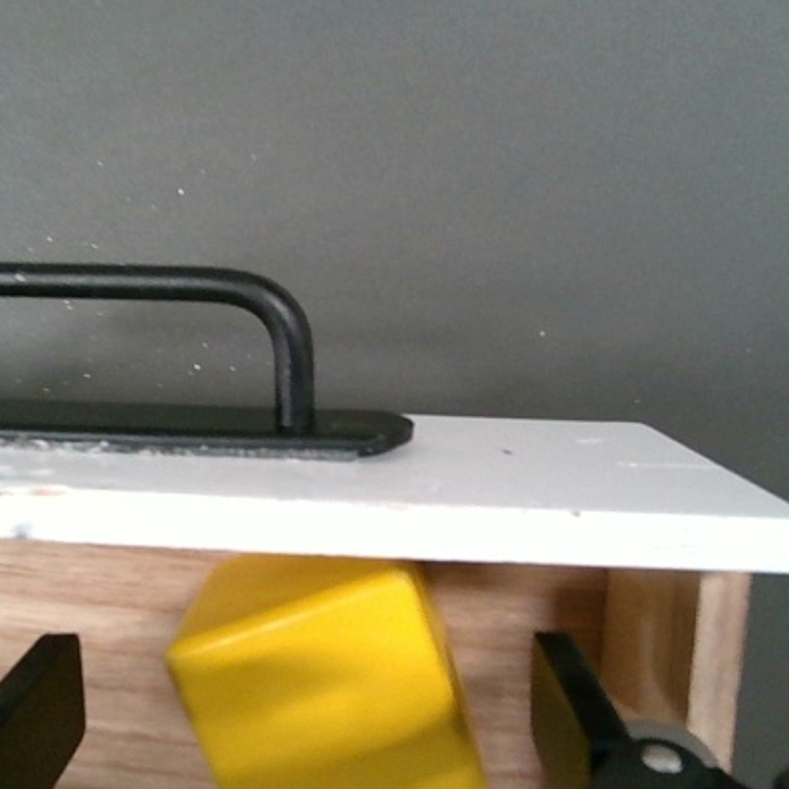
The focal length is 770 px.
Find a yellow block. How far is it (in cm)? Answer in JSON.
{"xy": [312, 673], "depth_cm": 14.4}
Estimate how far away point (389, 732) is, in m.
0.145
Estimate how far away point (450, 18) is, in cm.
28.1
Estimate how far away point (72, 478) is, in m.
0.126
